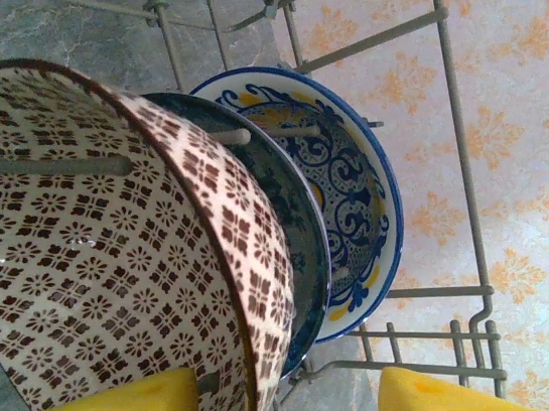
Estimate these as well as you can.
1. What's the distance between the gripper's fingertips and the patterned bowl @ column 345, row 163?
From the end effector fingertips to the patterned bowl @ column 345, row 163 it is 9.2 cm.
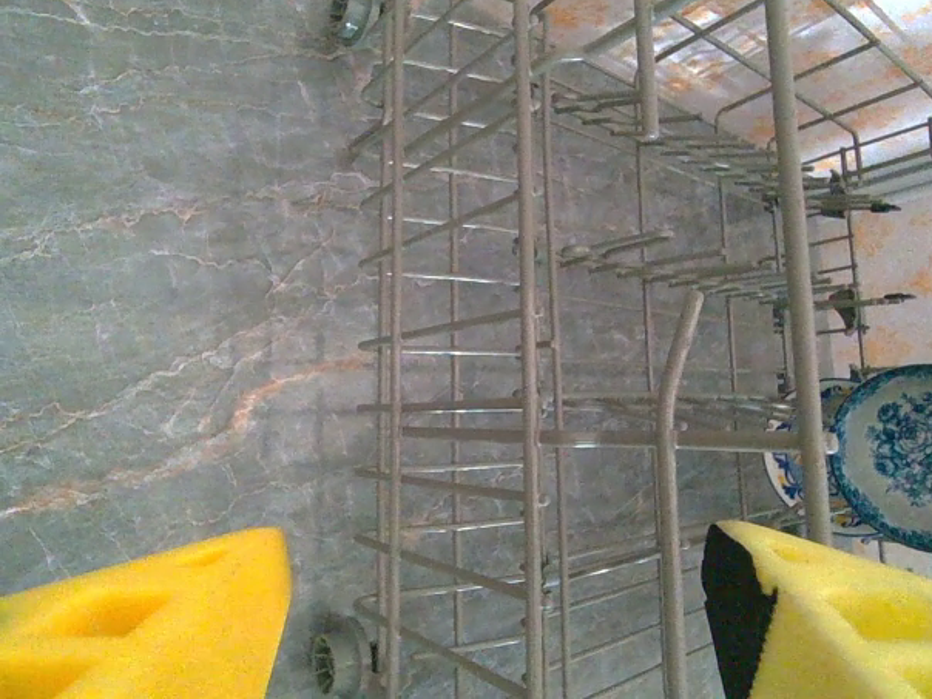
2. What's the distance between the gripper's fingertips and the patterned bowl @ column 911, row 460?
From the end effector fingertips to the patterned bowl @ column 911, row 460 it is 43.1 cm.
